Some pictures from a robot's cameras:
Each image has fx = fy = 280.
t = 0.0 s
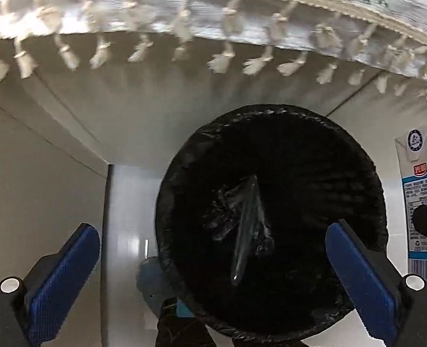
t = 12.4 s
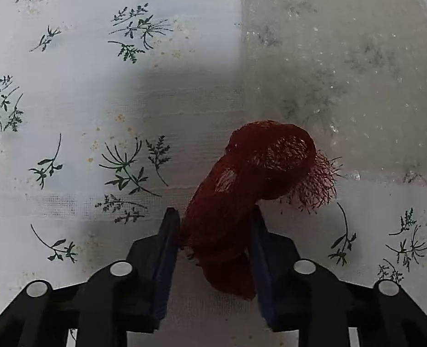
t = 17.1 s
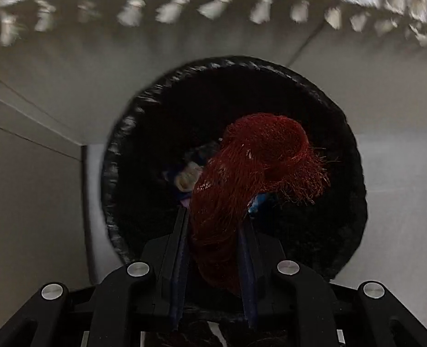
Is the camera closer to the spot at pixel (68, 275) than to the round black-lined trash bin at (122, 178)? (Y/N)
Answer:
N
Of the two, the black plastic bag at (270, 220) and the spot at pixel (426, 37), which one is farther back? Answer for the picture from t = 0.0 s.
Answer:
The black plastic bag at (270, 220)
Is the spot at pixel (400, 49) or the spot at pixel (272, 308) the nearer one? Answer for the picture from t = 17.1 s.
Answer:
The spot at pixel (272, 308)
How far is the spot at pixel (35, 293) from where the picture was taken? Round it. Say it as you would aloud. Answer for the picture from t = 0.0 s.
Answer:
Six centimetres
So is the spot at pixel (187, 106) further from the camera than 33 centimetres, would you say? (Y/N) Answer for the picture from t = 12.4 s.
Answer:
N
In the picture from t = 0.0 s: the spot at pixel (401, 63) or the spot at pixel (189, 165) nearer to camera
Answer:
The spot at pixel (401, 63)
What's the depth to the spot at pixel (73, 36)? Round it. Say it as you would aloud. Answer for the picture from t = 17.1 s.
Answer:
Twenty-three centimetres
